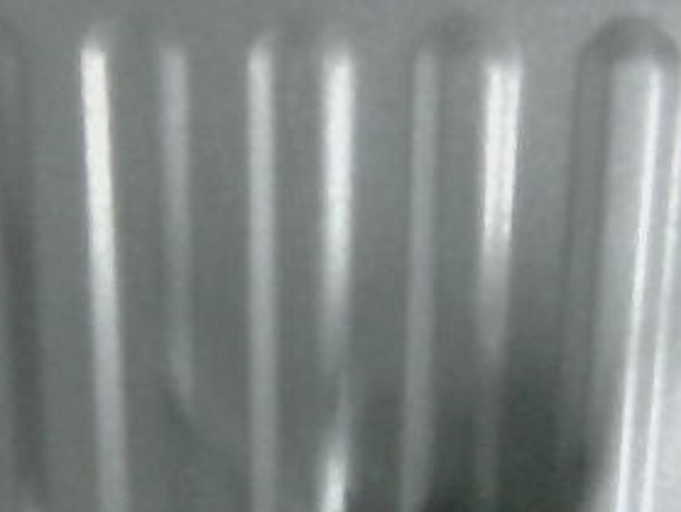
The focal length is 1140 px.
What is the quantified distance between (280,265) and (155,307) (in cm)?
1.7

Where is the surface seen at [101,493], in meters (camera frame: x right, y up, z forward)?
(-0.032, -0.032, 0.152)

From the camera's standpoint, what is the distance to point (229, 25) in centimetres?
13.7

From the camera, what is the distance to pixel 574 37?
0.447 ft

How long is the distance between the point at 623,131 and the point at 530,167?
1.2 centimetres

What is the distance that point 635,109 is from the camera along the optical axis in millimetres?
138

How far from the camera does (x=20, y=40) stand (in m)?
0.138

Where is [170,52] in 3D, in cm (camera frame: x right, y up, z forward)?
(-2.1, 2.5, 13.8)

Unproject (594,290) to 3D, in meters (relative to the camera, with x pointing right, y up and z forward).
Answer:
(0.032, -0.004, 0.144)

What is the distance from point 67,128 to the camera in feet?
0.461

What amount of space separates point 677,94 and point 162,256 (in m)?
0.067

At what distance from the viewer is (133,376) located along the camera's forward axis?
0.486 feet

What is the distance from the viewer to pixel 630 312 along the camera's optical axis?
14.4 cm

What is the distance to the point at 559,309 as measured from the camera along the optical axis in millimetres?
145

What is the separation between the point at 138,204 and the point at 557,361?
0.186 ft

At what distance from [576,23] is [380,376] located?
0.050 metres

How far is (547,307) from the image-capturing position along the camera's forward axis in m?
0.144
